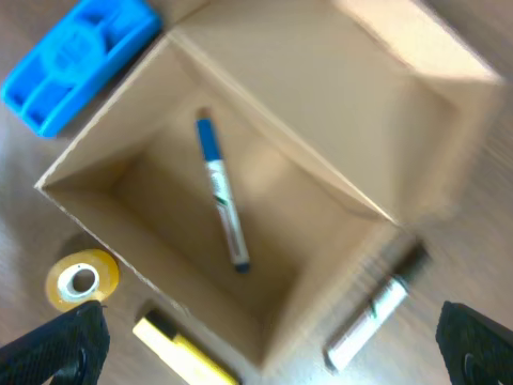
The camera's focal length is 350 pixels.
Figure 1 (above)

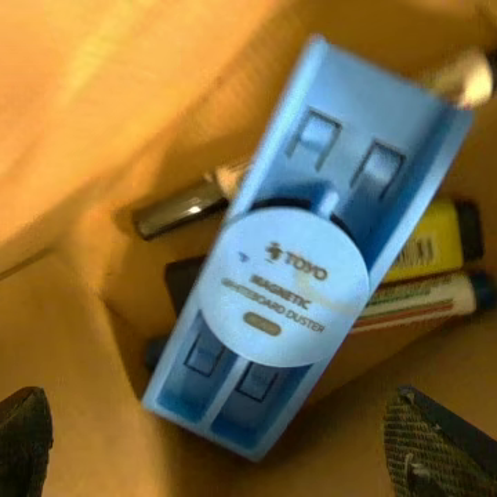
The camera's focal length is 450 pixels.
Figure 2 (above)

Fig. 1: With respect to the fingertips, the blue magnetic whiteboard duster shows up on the left side of the frame.
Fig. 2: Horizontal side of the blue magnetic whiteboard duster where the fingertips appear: left
